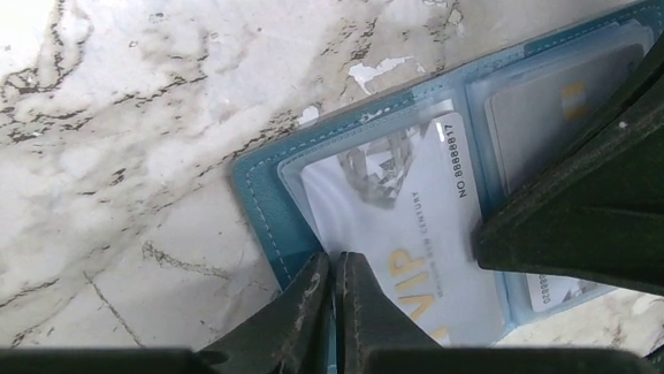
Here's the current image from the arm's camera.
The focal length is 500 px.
* **the white card seen at (x=392, y=200) offset left or right:** 0.017 meters to the right.
* **the white card seen at (x=392, y=200) observed depth:** 0.153 meters.
